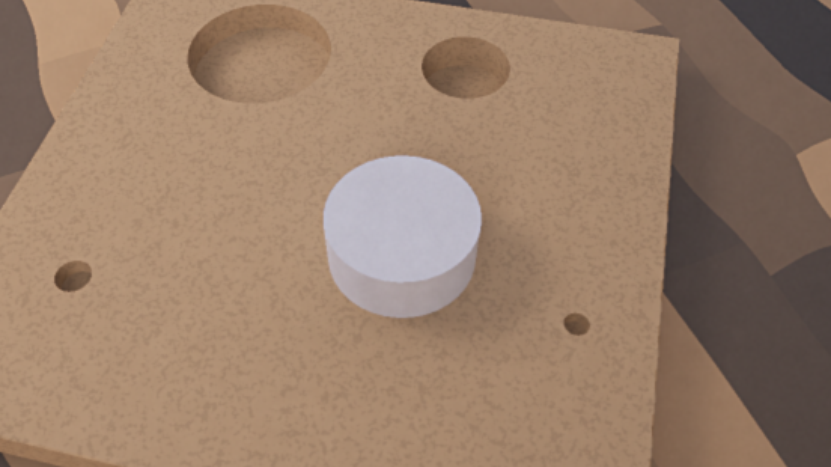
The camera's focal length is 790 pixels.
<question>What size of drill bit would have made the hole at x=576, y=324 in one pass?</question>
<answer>about 7 millimeters</answer>
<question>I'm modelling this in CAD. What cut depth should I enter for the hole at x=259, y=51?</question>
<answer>about 11 millimeters</answer>
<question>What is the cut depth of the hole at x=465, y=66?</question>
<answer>about 13 millimeters</answer>
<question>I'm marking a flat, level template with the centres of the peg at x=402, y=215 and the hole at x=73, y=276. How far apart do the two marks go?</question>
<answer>about 99 millimeters</answer>
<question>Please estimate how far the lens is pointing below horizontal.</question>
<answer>about 54 deg</answer>
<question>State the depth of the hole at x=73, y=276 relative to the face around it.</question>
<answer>about 6 millimeters</answer>
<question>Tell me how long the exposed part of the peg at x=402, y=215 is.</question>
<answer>about 19 millimeters</answer>
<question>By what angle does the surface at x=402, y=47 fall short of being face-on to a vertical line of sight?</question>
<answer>about 0 deg</answer>
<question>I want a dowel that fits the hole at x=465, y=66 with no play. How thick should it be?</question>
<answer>about 32 millimeters</answer>
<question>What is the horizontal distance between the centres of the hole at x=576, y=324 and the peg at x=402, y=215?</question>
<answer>about 56 millimeters</answer>
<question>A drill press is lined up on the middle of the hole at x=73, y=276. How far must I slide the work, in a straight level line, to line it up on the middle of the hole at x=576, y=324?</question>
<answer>about 149 millimeters</answer>
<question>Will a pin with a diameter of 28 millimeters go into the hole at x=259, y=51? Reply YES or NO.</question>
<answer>YES</answer>
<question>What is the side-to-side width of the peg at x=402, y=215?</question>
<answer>about 45 millimeters</answer>
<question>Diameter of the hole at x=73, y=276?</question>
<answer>about 11 millimeters</answer>
